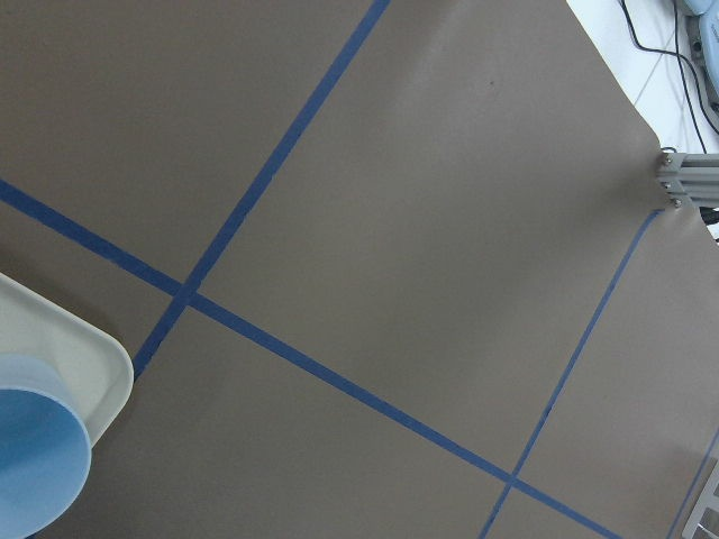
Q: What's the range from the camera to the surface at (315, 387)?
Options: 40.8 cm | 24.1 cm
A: 40.8 cm
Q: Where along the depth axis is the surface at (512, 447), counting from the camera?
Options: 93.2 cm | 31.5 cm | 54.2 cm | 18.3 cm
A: 54.2 cm
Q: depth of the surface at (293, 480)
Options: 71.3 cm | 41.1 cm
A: 41.1 cm
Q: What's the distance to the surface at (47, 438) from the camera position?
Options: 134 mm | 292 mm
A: 292 mm
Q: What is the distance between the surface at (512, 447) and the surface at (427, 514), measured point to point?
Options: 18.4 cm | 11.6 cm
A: 11.6 cm
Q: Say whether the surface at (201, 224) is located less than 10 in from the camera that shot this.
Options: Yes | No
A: No
